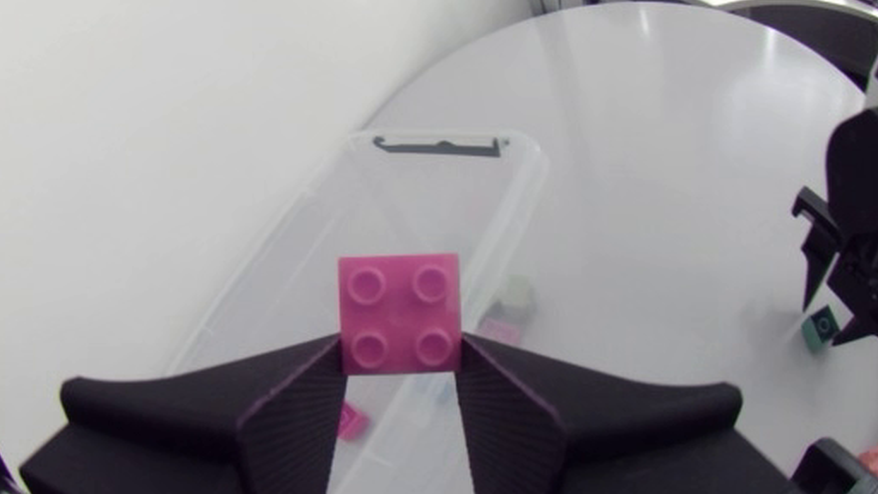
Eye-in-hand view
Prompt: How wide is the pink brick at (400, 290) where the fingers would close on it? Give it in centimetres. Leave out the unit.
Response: 3.0

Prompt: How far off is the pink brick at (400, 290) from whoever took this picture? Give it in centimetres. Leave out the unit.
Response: 9.7

